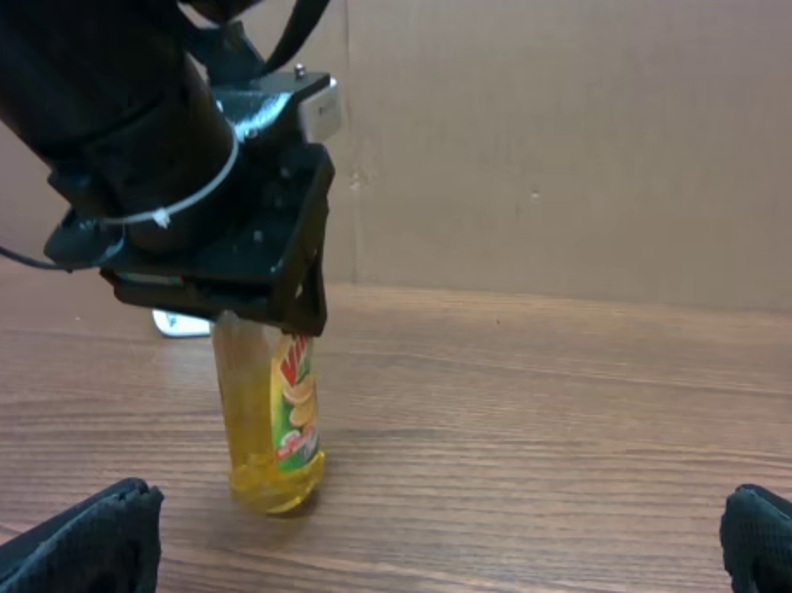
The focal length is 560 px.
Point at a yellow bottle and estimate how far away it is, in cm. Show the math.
Location: (261, 357)
Opposite edges: (226, 416), (315, 406)
Size in pixels = √((315 − 226)² + (416 − 406)²) = 90 px
True size ≈ 4.5 cm
Depth = focal length × true size / size in pixels = 560 × 4.5 / 90 = 28.0 cm
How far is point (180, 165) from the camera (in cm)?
18.1
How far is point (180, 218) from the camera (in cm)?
19.3
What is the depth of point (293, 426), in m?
0.29
